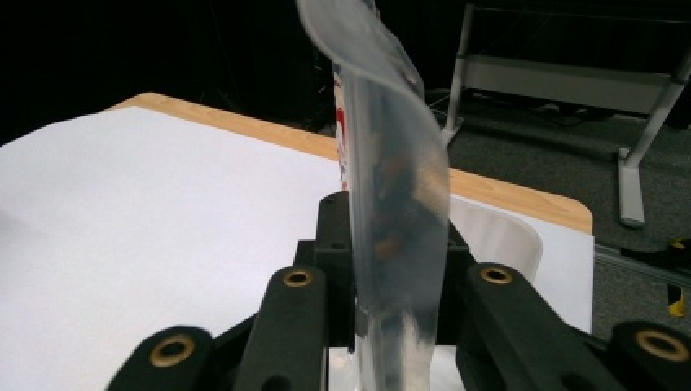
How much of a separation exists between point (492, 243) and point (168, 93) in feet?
5.033

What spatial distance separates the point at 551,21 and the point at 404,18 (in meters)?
0.638

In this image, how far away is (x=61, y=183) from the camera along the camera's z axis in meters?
0.448

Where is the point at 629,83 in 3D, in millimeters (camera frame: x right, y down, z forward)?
(1056, -413, 1302)

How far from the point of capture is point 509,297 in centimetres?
6.6

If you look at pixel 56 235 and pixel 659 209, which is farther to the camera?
pixel 659 209

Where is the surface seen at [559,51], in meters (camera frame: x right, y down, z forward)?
(0.967, -0.648, 1.583)

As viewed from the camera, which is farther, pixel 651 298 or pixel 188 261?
pixel 651 298

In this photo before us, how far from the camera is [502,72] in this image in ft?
4.869

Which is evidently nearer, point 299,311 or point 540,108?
point 299,311

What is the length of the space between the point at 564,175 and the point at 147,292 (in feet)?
5.219

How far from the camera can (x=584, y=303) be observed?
0.961 ft

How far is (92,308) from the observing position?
30.5 cm

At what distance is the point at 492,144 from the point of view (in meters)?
1.655

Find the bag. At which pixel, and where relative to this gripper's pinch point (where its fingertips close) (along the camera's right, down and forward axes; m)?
[390, 147], offset (-0.001, -0.015, -0.053)

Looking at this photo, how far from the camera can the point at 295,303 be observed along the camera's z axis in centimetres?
6.4

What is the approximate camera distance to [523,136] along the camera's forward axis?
1.694m

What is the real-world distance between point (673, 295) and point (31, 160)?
153.3 cm
